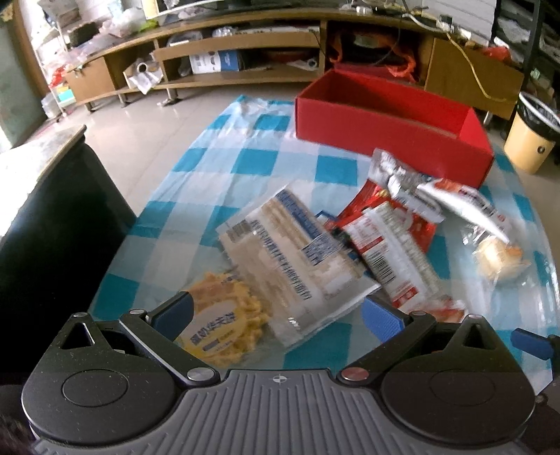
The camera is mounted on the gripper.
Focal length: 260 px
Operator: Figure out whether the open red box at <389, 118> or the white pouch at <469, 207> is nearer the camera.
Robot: The white pouch.
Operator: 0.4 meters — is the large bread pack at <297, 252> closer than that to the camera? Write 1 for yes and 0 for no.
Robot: 1
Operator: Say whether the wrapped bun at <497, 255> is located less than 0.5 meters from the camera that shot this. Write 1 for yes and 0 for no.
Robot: 1
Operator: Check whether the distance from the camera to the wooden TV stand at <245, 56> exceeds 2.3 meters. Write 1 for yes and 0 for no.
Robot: 0
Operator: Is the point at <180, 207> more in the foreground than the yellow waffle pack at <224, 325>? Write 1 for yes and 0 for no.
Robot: 0
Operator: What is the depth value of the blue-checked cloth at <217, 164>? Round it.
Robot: About 0.35 meters.
